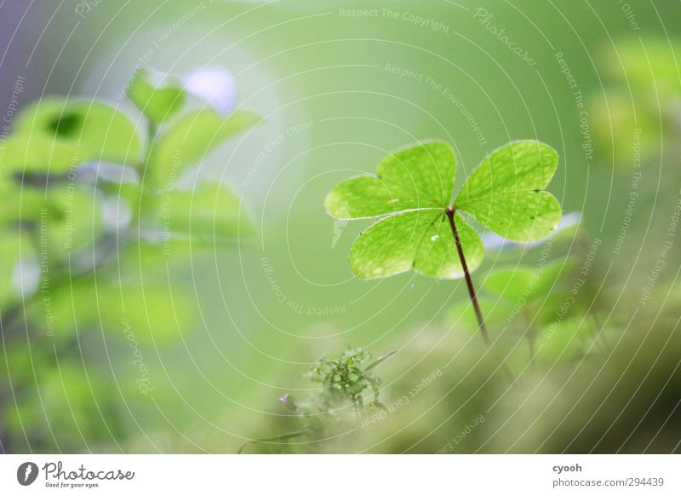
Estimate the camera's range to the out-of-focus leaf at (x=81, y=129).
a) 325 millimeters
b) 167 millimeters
b

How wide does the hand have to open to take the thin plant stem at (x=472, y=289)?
1 millimeter.

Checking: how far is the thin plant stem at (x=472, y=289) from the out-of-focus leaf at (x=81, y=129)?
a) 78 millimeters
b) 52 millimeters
a

